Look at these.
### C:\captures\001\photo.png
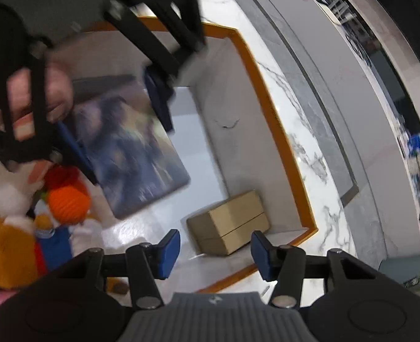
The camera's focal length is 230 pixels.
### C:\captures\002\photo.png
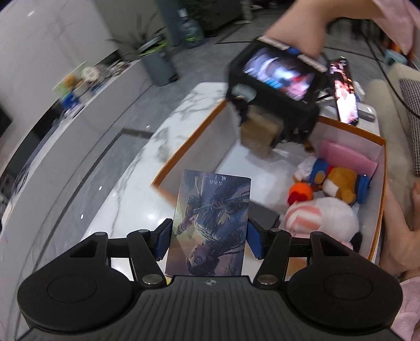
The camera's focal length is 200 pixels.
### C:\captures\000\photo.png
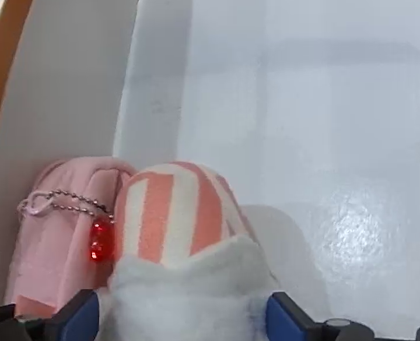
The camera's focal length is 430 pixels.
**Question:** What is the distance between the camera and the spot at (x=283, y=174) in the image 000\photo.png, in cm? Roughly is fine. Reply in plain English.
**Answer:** The spot at (x=283, y=174) in the image 000\photo.png sits 23 cm from the camera.

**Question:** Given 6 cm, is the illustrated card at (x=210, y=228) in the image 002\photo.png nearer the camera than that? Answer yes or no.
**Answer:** no

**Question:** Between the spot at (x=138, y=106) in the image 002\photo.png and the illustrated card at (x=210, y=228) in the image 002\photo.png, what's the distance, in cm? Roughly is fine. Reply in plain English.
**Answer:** As the crow flies, the spot at (x=138, y=106) in the image 002\photo.png to the illustrated card at (x=210, y=228) in the image 002\photo.png is 166 cm.

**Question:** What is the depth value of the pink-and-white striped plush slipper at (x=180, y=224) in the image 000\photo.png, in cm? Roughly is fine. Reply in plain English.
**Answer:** As far as I can tell, the pink-and-white striped plush slipper at (x=180, y=224) in the image 000\photo.png is 13 cm from the camera.

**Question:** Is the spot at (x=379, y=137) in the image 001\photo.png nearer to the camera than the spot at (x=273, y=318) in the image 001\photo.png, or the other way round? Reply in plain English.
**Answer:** Checking the spot at (x=273, y=318) in the image 001\photo.png against the spot at (x=379, y=137) in the image 001\photo.png, the one with less depth is the spot at (x=273, y=318) in the image 001\photo.png.

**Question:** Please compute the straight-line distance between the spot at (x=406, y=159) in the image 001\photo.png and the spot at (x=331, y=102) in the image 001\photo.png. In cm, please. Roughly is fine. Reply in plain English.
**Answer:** The distance of the spot at (x=406, y=159) in the image 001\photo.png from the spot at (x=331, y=102) in the image 001\photo.png is about 63 cm.

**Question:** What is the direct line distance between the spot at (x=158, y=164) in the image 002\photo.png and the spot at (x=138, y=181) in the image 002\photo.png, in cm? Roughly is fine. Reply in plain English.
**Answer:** The spot at (x=158, y=164) in the image 002\photo.png and the spot at (x=138, y=181) in the image 002\photo.png sit about 7 cm from each other.

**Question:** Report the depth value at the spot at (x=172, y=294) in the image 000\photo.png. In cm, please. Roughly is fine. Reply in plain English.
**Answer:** The estimated depth of the spot at (x=172, y=294) in the image 000\photo.png from the camera is 12 cm.

